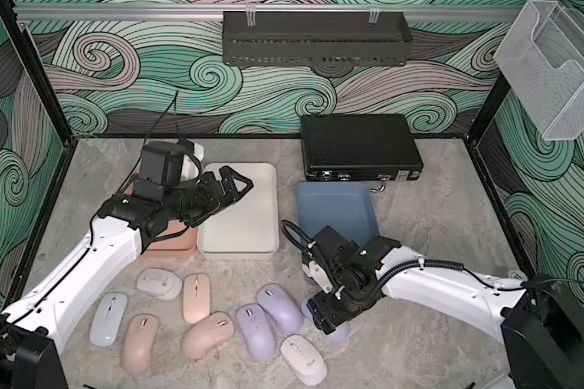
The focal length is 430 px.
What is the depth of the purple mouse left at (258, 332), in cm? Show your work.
Opposite edges: (248, 303), (267, 360)
Actual size ≈ 11.4 cm
Size in pixels = √((267 - 248)² + (360 - 303)²) = 60 px
Distance = focal length · actual size / size in pixels = 430 · 11.4 / 60 = 81.7 cm
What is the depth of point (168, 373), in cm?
82.6
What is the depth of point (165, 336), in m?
0.87
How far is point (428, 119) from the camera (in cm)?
125.3
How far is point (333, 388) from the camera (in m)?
0.81
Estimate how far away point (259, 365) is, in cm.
83.7
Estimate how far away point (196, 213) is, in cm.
71.9
